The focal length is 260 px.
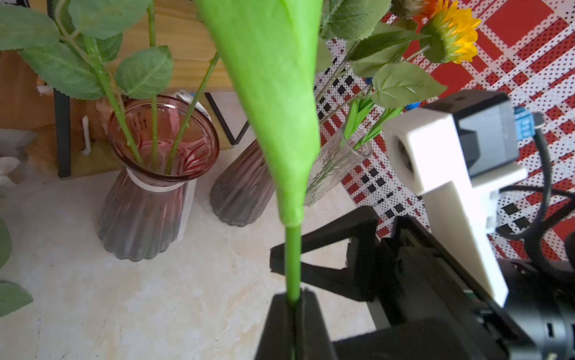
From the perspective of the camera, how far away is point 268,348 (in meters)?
0.070

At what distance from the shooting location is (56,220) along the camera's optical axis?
354 mm

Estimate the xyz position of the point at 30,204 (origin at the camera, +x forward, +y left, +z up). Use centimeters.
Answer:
(34.7, 33.6, -2.9)

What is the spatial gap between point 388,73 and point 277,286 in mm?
371

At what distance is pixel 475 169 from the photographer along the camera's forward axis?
0.340ft

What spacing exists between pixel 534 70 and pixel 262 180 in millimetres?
519

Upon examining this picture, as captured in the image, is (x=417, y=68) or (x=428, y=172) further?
(x=417, y=68)

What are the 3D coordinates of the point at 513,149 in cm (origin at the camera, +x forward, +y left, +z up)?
(10.0, -9.0, 1.2)

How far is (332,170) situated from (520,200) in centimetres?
37.1

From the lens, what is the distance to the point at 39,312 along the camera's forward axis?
0.309 m

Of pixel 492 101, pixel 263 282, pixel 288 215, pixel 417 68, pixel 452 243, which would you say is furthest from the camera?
pixel 263 282

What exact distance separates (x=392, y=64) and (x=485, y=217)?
10.56 inches

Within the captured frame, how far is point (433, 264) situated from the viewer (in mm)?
141

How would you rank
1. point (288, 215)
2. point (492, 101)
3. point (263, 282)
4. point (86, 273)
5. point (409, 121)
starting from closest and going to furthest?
1. point (288, 215)
2. point (492, 101)
3. point (409, 121)
4. point (86, 273)
5. point (263, 282)

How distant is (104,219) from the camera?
0.344 meters

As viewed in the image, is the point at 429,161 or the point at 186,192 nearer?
the point at 429,161

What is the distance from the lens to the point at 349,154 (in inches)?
18.37

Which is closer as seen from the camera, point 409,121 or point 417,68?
point 409,121

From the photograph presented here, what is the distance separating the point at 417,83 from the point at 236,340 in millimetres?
424

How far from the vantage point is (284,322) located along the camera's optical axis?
0.079 metres

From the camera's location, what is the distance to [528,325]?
0.130 meters

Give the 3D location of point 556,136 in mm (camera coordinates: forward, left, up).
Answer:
(449, -482, 75)
